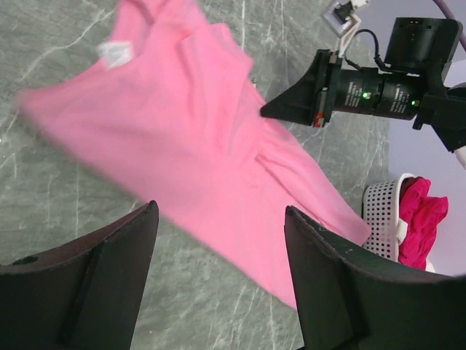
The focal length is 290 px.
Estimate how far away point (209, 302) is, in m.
0.361
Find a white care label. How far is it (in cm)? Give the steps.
Location: (115, 52)
Opposite edges: (100, 56), (132, 51)
Span in pixels = √((132 - 100)² + (56 - 51)²) = 32 px
Actual span ≈ 3.3 cm
Depth = focal length · actual span / span in pixels = 290 · 3.3 / 32 = 29.9 cm
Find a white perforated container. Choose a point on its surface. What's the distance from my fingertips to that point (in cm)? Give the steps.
Where the fingertips would meet: at (220, 210), depth ≈ 14.9 cm
White perforated container: at (381, 202), depth ≈ 64.8 cm
Ahead = object depth - fingertip depth = 64.8 - 14.9 = 49.9 cm
Right of the fingertips ≈ 34.7 cm
Down from the fingertips ≈ 4.1 cm
Total distance = √(ahead² + right² + down²) = √(49.9² + 34.7² + 4.1²) = 60.9 cm
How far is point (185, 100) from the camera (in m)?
0.338
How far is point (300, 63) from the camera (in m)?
0.526
